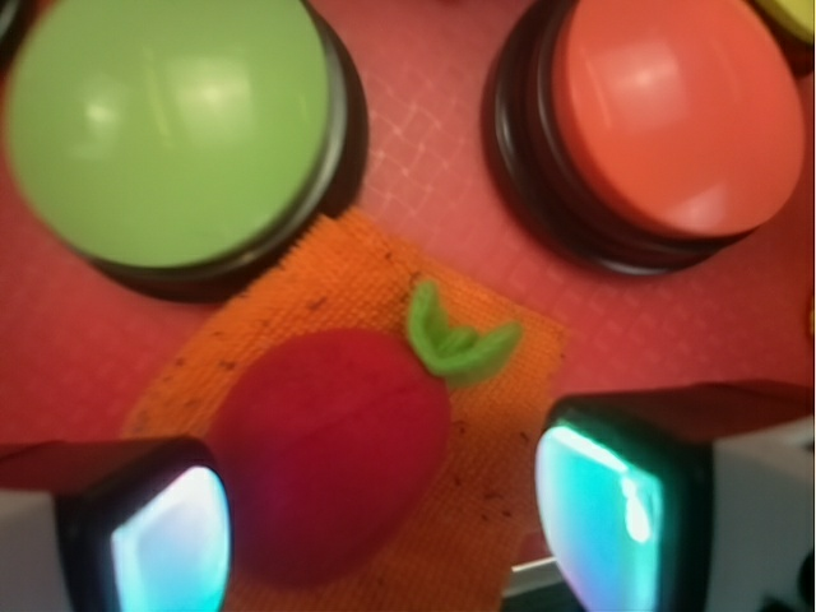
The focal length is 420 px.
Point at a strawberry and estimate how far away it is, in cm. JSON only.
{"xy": [334, 448], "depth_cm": 7.1}
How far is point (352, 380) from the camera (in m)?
0.074
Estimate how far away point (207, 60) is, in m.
0.083
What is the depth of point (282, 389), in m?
0.075
